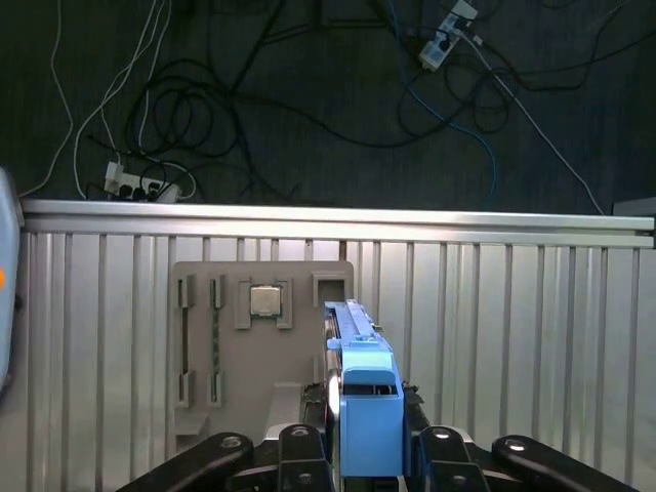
[INFO] sensor-to-point (x=283, y=434) distance: 0.111 m
[INFO] point (x=610, y=47) distance to camera: 1.324 m
[INFO] point (x=228, y=457) range from camera: 0.100 m
[INFO] more distant of point (x=286, y=248) / point (x=426, y=86): point (x=426, y=86)
[INFO] camera depth of point (x=514, y=183): 1.315 m
[INFO] range to point (x=120, y=408): 0.469 m
[INFO] direct distance point (x=286, y=248)–point (x=514, y=183): 1.088 m
